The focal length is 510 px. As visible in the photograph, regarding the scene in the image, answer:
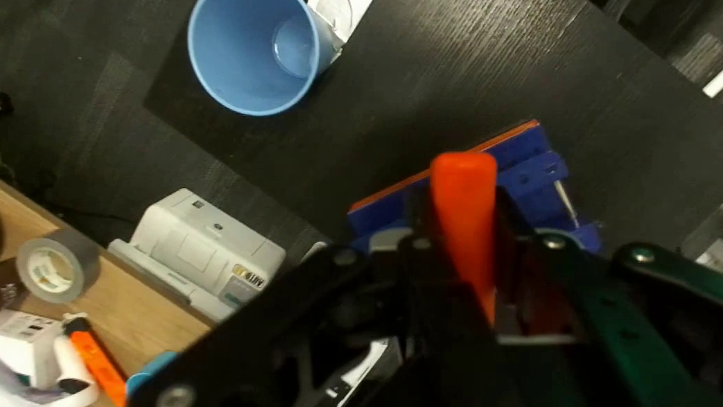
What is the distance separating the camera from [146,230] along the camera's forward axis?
1474 mm

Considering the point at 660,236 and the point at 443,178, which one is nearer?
the point at 443,178

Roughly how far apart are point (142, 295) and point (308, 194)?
50.4 cm

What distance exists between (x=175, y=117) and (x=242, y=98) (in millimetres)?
166

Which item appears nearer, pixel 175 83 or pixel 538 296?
pixel 538 296

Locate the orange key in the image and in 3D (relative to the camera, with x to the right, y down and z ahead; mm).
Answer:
[467,217], at (33, 4, 154)

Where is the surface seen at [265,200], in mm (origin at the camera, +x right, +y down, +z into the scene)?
(-298, -9, 1590)

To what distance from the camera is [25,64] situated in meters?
1.598

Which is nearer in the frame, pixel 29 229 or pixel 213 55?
pixel 213 55

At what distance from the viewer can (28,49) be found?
1580 millimetres

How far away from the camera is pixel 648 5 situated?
4.348 ft

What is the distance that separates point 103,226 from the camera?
67.68 inches

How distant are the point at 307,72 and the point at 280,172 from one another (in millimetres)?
108

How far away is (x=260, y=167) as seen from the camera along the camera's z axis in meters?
0.527

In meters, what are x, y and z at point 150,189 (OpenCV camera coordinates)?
(-0.674, -0.045, 1.640)

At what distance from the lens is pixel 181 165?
1593 millimetres

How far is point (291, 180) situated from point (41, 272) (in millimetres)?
509

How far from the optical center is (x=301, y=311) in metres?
0.106
